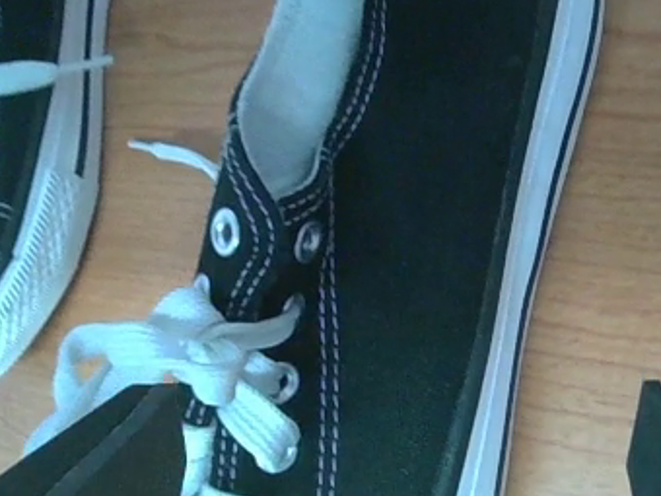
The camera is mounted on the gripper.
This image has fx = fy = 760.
Should a gripper that must stay clear of the white sole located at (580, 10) avoid moving left from the metal eyelet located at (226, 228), as seen by the camera?

no

If a cursor that belongs on the metal eyelet sat on the white sole instead, which way would it be off, right or left?

right

